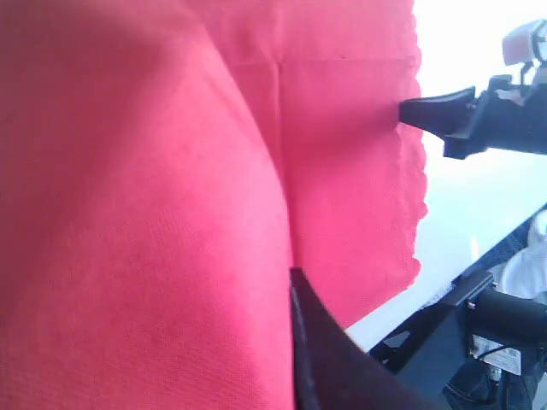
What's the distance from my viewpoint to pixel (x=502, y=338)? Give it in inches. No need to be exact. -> ~21 in
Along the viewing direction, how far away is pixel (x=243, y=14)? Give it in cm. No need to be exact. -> ~32 cm
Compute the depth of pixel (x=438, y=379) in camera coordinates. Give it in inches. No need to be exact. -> ~22 in
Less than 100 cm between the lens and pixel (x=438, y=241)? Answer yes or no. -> Yes
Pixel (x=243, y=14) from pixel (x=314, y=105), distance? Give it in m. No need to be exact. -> ~0.10 m
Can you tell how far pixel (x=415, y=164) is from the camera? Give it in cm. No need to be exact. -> ~50 cm
